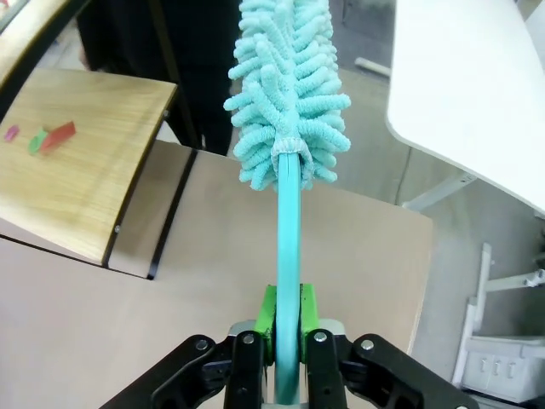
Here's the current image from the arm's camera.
Query: Distance of point 42,324 from the lens? Report lengths in millimeters.
Result: That's 362 millimeters.
Query: Distance of point 118,143 from the lens? Report lengths in millimeters.
Result: That's 278 millimeters.
Query: Distance of point 98,278 from the lens? Report lengths in millimeters.
Result: That's 393 millimeters.
Query: Distance of point 77,329 from the lens? Report lengths in millimeters.
Result: That's 369 millimeters.
Query: Distance of point 442,81 from the lens? Report lengths in millimeters.
Result: That's 557 millimeters.
Query: Distance of point 515,329 from the lens? Report lengths in millimeters.
Result: That's 1315 millimeters.
Query: What distance separates point 288,185 from the camera? Report lengths in millimeters.
Result: About 134 millimeters from the camera.
